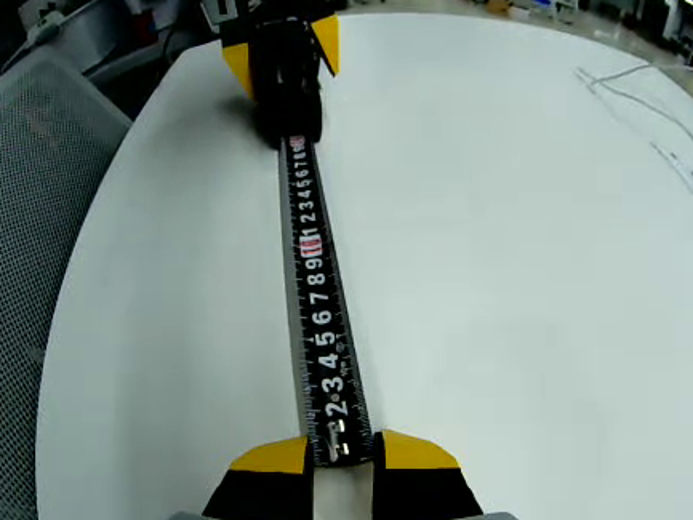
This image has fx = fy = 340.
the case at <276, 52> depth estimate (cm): 20
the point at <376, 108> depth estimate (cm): 25
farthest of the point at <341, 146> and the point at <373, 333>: point at <341, 146>
